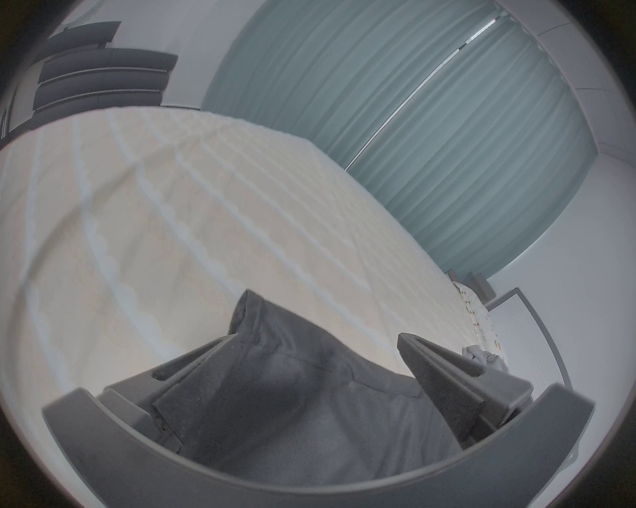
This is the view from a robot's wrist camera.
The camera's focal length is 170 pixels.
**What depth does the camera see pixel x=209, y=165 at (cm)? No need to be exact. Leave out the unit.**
24

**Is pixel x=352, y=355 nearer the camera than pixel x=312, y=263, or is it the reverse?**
pixel x=352, y=355

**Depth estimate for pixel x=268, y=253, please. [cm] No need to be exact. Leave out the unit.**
20

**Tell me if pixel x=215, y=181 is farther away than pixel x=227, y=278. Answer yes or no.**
Yes

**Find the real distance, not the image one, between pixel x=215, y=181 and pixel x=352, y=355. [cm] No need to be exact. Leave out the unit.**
30

